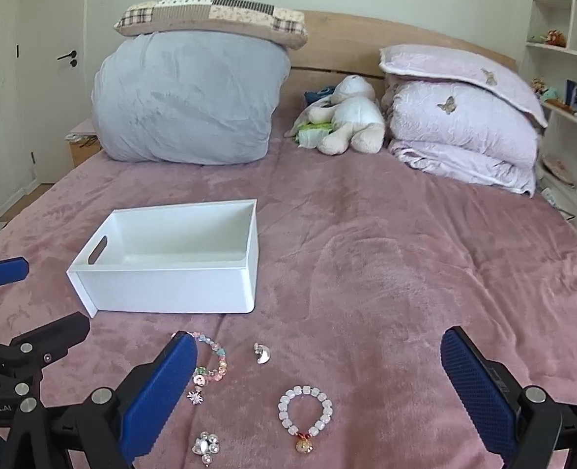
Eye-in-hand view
Prompt: Can you see a small silver charm?
Response: yes

Prompt: Looking at this photo, what's the depth of the surface at (483,409)? Roughly is fine. Say it as you would aloud.
Response: seven centimetres

Prompt: white open box visible?
Response: yes

Prompt: hey which is further back, the silver pearl brooch or the surface at (317,360)
Response: the surface at (317,360)

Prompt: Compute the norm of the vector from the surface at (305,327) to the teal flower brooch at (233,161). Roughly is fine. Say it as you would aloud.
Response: no teal flower brooch visible

